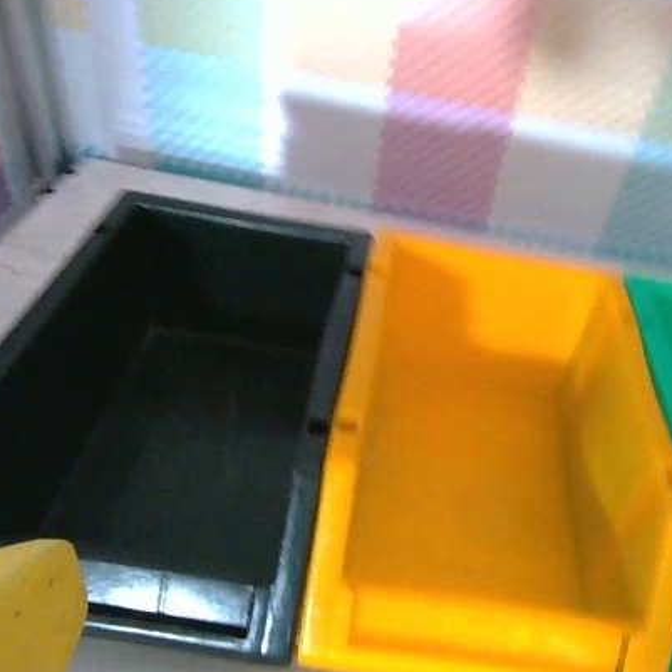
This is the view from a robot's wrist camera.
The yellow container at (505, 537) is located 8 in from the end effector's fingertips.
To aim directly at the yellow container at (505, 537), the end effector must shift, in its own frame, down.
